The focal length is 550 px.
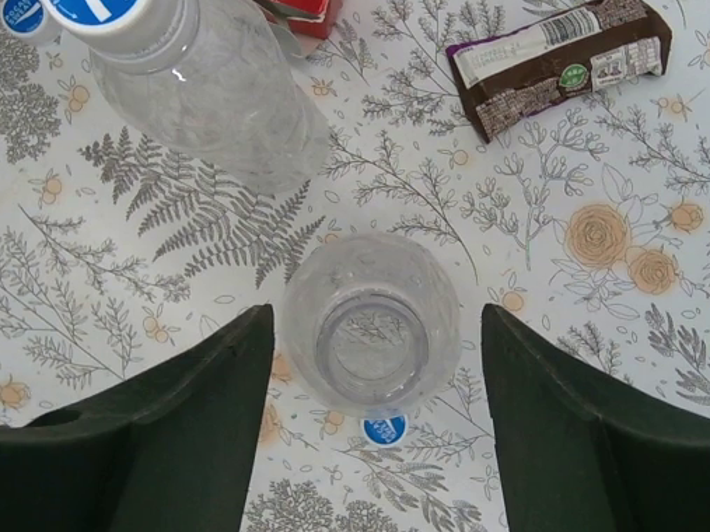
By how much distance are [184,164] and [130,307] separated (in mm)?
95

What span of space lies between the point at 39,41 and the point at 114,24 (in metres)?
0.26

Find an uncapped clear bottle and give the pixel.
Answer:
(371, 342)

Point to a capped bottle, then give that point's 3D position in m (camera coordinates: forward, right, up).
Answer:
[192,73], at (0.159, -0.047, 0.056)

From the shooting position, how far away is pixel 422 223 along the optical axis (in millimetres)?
336

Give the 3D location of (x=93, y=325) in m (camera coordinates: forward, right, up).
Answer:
(0.352, -0.164, -0.037)

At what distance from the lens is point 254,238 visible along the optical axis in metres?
0.34

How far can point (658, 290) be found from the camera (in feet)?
1.08

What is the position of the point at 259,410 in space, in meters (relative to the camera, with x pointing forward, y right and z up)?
(0.133, -0.023, -0.034)

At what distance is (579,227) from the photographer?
33.0 cm

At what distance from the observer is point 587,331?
0.33 m

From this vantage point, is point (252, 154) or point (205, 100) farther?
point (252, 154)

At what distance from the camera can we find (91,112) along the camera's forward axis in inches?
13.60

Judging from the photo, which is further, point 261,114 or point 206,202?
point 206,202

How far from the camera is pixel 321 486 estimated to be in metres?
0.35

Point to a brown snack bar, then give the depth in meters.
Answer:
(563, 52), 0.306 meters

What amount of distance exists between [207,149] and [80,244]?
0.20m

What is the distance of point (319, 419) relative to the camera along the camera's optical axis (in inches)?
13.62

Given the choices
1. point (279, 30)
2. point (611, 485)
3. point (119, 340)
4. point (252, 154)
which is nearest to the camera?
point (611, 485)

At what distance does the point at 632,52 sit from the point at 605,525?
313 millimetres
